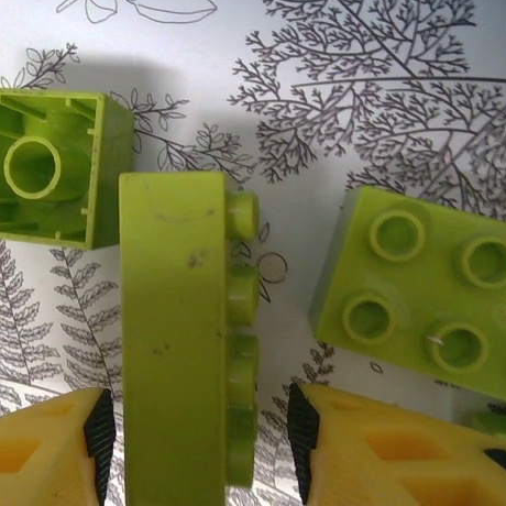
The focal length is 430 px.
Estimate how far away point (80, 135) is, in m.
0.10
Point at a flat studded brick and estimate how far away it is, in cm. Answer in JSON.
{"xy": [429, 303], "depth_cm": 7.9}
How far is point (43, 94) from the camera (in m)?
0.09
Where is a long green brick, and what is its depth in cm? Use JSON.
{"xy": [176, 330], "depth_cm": 7.7}
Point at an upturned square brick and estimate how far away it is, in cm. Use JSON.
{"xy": [39, 171], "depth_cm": 9.9}
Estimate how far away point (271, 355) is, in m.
0.10
